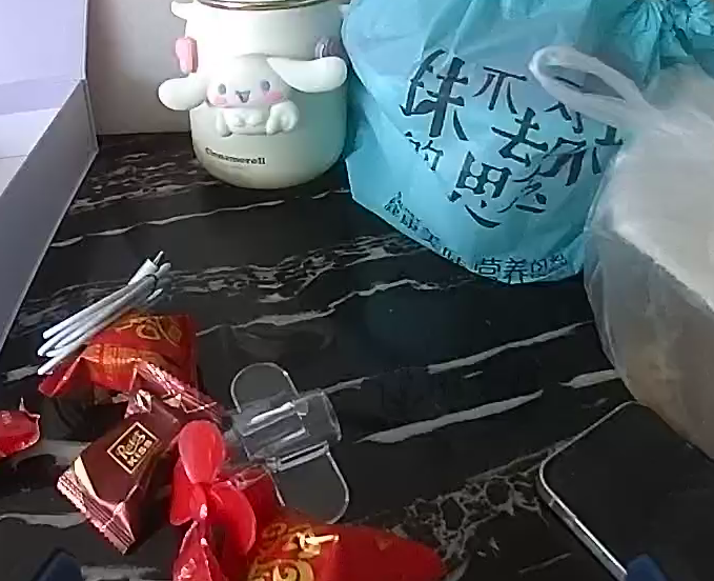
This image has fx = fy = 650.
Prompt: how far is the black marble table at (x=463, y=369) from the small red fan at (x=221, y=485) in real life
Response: 13.4cm

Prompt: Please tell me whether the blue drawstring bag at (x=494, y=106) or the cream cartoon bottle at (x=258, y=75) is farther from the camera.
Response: The cream cartoon bottle

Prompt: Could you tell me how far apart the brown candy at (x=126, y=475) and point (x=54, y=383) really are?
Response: 5.6cm

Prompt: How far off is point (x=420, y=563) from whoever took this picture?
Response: 19.3cm

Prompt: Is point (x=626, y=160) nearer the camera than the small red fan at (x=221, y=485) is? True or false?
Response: False

